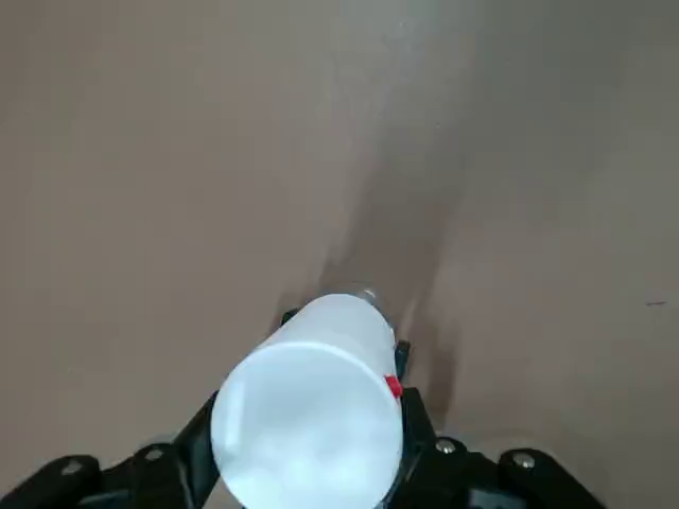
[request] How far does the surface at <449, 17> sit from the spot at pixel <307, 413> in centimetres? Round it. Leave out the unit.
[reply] 27
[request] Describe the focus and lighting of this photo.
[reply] The photo is slightly soft and dimly lit, with blurry shadows on the plain surface.
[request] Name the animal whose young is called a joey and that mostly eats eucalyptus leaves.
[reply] The koala
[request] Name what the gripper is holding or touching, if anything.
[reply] A white cylindrical object
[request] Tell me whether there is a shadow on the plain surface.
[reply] Yes, a shadow stretches across the surface.
